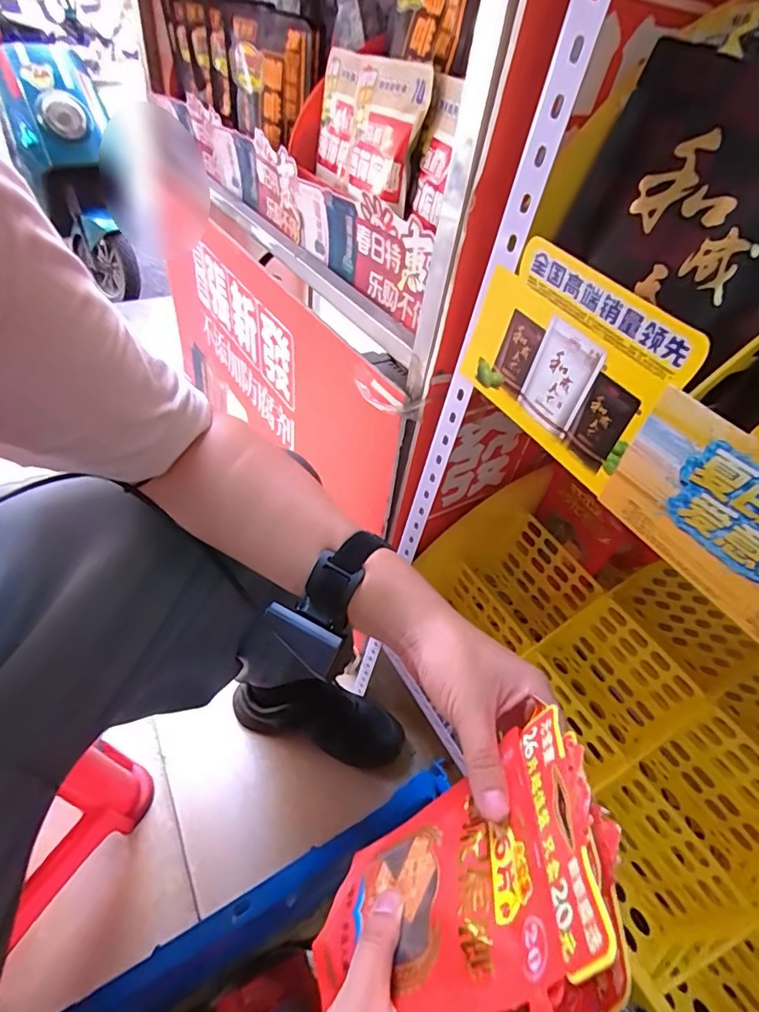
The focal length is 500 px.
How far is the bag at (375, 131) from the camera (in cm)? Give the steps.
Opposite edges: (425, 62), (398, 215)
Actual size ≈ 15.5 cm
Size in pixels = √((425 − 398)² + (215 − 62)²) = 155 px
Distance from the camera = focal length × actual size / size in pixels = 500 × 15.5 / 155 = 50.0 cm
